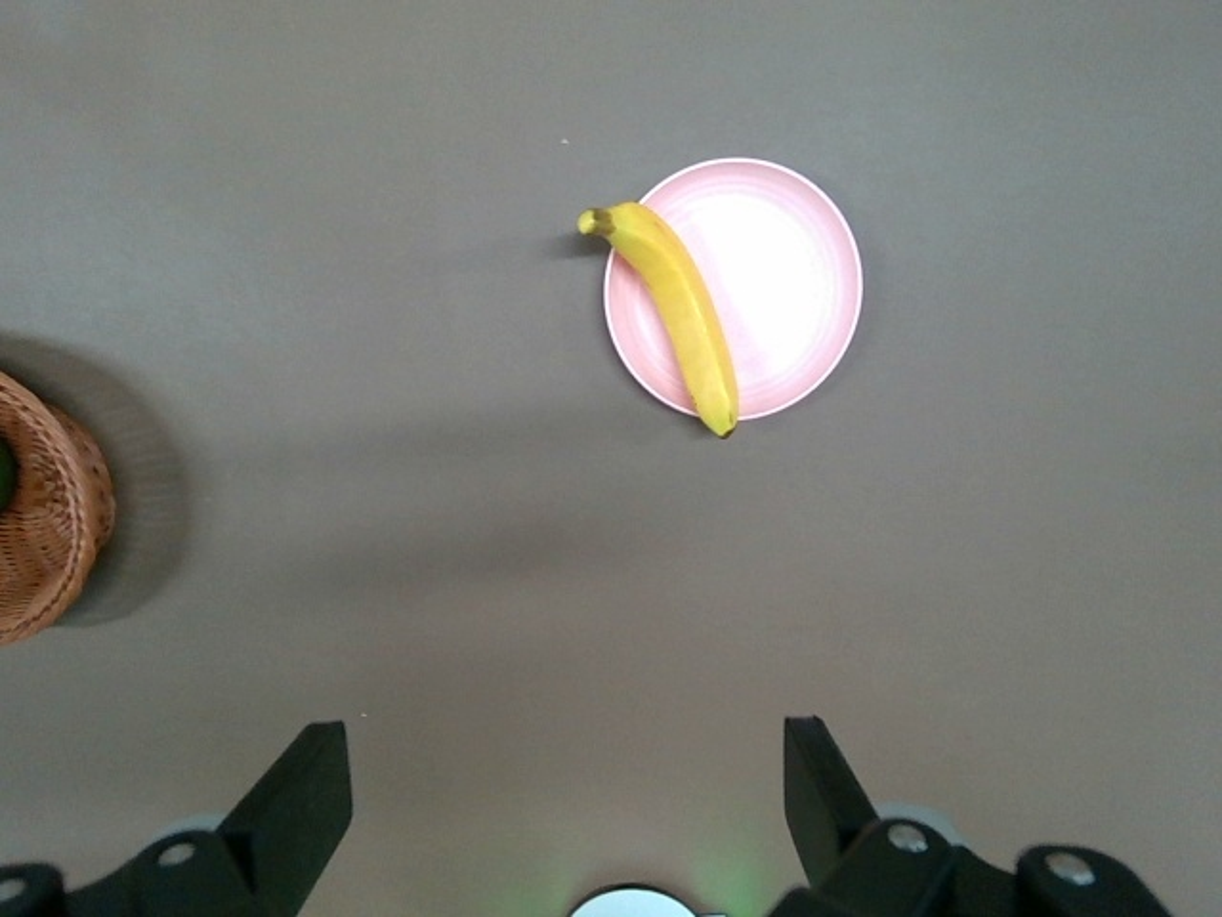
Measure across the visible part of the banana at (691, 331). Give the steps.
True size ≈ 17.4 cm
Edges: (612, 207), (738, 403)
Size in pixels = √((738 - 612)² + (403 - 207)²) = 233 px
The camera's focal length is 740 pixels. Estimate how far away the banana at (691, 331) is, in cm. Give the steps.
Depth = focal length · true size / size in pixels = 740 · 17.4 / 233 = 55.3 cm
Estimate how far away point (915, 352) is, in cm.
59.1
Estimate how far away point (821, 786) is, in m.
0.120
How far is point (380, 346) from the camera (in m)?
0.604
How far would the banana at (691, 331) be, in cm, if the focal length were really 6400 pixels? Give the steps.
Depth = focal length · true size / size in pixels = 6400 · 17.4 / 233 = 477.9 cm
